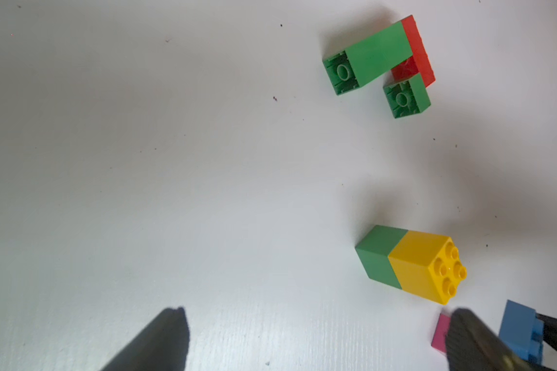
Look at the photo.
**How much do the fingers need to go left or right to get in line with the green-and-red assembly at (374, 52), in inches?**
Maybe 1.8 inches to the right.

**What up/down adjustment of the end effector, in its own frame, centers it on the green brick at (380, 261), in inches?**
You'd move 4.2 inches down.

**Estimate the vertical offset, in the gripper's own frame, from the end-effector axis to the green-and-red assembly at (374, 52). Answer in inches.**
The gripper should go 1.1 inches up.

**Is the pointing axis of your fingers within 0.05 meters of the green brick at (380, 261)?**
no

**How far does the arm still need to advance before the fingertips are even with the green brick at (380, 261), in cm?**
The green brick at (380, 261) is 12.8 centimeters ahead.

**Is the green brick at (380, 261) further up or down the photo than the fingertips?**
The green brick at (380, 261) is further up in the photo.

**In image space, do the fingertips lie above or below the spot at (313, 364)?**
In the picture, the fingertips are above the spot at (313, 364).

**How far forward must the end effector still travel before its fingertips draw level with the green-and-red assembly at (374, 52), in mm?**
208 millimeters ahead.

